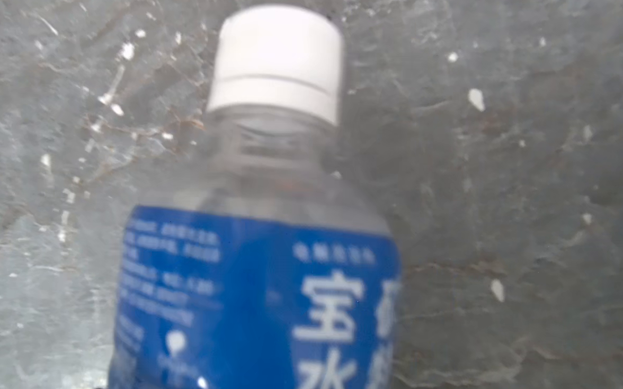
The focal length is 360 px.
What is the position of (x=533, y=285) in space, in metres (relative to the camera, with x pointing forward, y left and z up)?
(0.127, -0.066, -0.026)

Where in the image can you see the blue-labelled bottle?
(256, 323)

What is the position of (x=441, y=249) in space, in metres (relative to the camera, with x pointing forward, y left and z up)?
(0.125, -0.039, -0.017)

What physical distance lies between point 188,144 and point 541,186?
0.114m

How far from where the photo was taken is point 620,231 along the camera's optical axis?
130 mm

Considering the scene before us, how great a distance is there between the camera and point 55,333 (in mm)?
111

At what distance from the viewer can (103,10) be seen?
0.119 meters

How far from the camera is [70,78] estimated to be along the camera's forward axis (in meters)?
0.117

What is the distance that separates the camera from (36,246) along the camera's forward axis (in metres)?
0.112

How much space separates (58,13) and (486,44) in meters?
0.150

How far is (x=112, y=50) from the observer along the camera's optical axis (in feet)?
0.389

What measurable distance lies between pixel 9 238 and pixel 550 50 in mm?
193

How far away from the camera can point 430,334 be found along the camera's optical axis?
123 millimetres

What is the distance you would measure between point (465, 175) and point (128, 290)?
10.7 centimetres

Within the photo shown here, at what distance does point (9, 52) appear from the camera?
11.5 cm
